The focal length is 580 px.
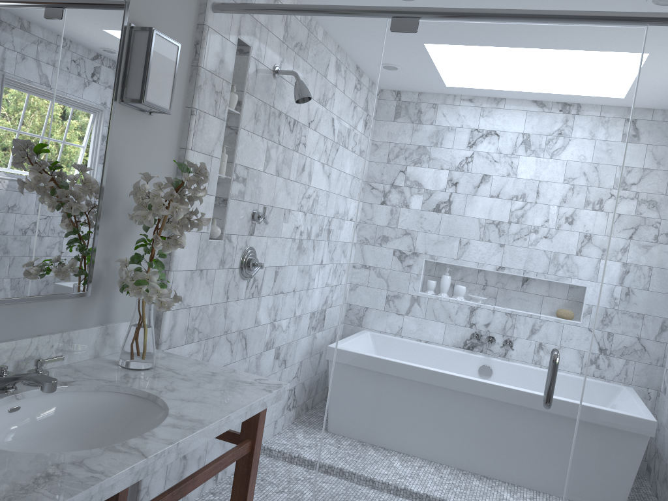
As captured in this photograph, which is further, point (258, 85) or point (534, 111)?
point (534, 111)

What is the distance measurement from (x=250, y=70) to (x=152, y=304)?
459 centimetres

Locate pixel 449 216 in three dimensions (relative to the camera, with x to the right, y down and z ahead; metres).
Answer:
(1.27, -0.37, 6.36)

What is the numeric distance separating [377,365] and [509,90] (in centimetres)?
363

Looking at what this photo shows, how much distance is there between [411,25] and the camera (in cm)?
201

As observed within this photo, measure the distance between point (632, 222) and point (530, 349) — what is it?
1.76 metres

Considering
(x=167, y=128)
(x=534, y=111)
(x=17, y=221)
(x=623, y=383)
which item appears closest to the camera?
(x=17, y=221)

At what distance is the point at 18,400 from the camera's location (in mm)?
1566

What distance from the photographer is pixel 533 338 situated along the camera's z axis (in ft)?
18.5

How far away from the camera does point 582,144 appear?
21.0ft

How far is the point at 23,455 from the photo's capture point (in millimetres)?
1220

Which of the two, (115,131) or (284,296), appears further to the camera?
(284,296)

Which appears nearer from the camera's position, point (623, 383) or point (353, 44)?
point (623, 383)

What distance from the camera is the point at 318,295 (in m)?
5.82

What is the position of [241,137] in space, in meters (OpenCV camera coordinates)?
(-0.92, -1.13, 5.75)

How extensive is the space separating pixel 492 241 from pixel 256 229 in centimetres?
251

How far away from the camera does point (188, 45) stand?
2.23 m

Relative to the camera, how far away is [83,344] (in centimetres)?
193

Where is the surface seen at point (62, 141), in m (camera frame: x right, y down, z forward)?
(-0.80, -0.32, 1.70)

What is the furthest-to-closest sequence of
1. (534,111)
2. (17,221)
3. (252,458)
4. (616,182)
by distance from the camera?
(534,111) > (616,182) > (252,458) > (17,221)

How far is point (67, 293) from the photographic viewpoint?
1814 mm

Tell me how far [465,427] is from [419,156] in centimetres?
326

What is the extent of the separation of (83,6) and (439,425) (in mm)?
4121
